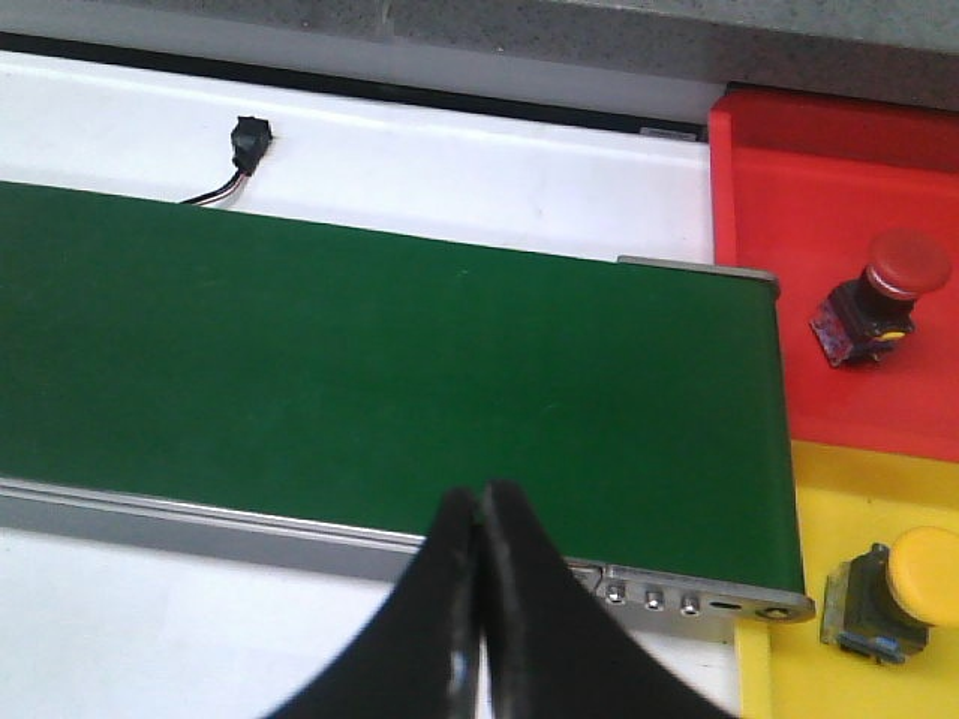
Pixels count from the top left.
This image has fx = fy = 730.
**In this image, should the gripper shift left or right to widen the gap between itself and the red button seen at (910, 262)?**
left

**Quick question: if the gripper goes left, does it move away from the yellow button seen at (923, 557)?**
yes

**Name the horizontal side of the gripper, as seen in the picture, where the yellow tray seen at (860, 498) is.**
right

**Would a leftward move of the gripper carry it away from the red tray seen at (814, 173)?**
yes

